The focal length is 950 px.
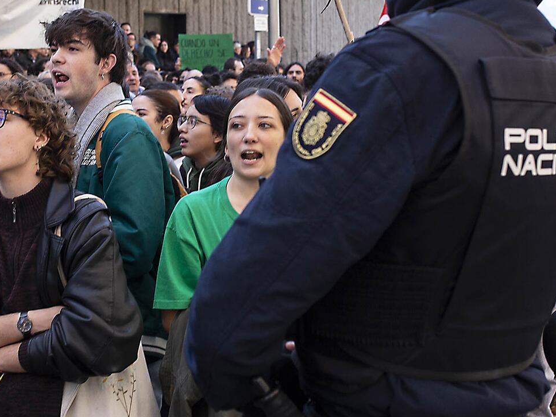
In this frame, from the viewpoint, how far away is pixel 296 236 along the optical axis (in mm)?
1708

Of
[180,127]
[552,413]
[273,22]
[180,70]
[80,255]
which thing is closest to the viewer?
[80,255]

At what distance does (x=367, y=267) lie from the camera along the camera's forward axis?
6.04 ft

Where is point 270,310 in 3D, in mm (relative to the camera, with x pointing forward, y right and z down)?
(1736, -13, 184)

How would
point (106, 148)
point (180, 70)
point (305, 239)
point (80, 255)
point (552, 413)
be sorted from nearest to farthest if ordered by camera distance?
point (305, 239)
point (80, 255)
point (106, 148)
point (552, 413)
point (180, 70)

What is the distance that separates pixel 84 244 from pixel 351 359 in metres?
1.39

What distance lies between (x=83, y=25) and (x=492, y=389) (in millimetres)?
2675

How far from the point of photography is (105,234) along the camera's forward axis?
3.06 metres

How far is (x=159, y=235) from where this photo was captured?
12.1 feet

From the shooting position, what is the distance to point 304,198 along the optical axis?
5.63 ft

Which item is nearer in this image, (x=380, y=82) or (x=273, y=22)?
(x=380, y=82)

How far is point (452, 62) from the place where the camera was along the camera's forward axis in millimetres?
1740

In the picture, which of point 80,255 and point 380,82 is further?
point 80,255

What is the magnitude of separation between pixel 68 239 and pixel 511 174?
1688 millimetres

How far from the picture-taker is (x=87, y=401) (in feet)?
10.2

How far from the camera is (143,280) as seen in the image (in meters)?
3.76

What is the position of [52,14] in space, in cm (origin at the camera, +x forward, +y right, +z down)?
(938, -223, -192)

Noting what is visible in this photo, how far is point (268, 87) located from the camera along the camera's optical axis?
455 cm

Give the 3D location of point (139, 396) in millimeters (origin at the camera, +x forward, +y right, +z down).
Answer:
(3255, -468, 636)

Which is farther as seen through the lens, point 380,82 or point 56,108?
point 56,108

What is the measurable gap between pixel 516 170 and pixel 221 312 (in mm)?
613

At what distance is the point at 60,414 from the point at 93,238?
1.90ft

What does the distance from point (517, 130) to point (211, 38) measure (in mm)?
10710
